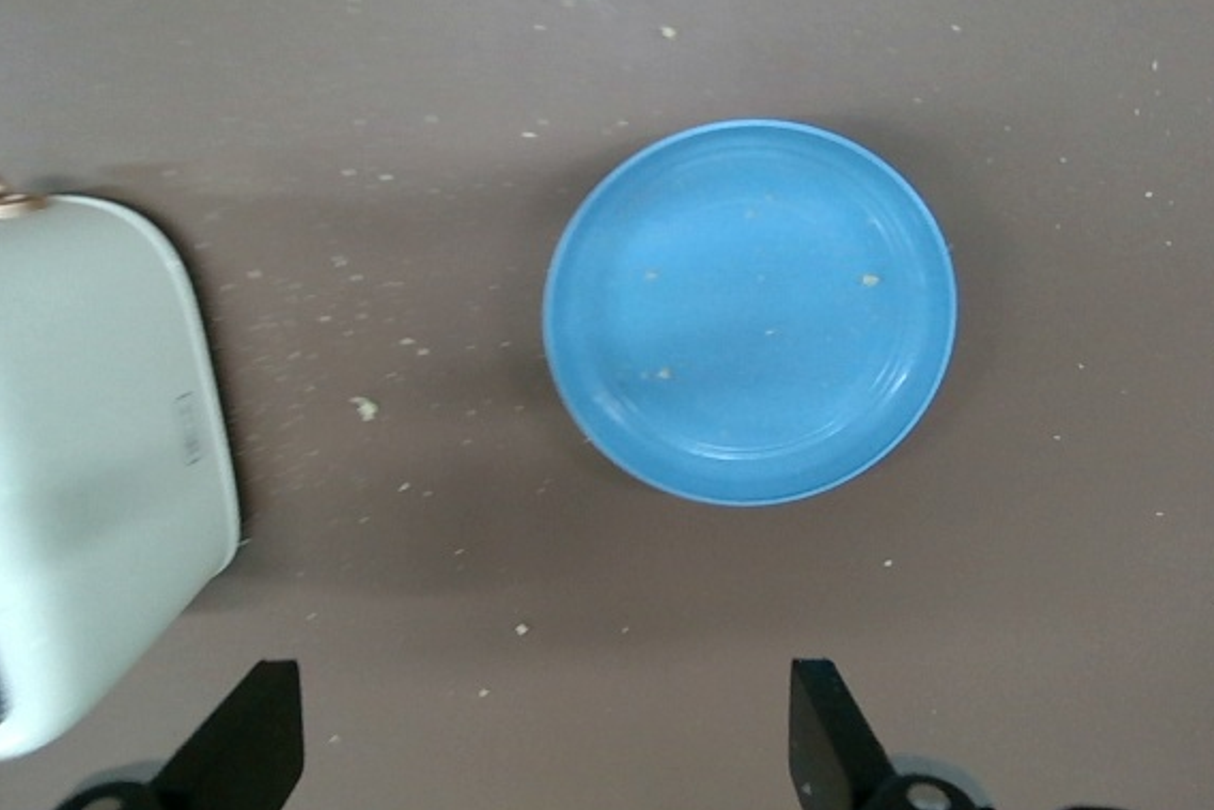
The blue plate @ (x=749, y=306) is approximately 198 mm in width.
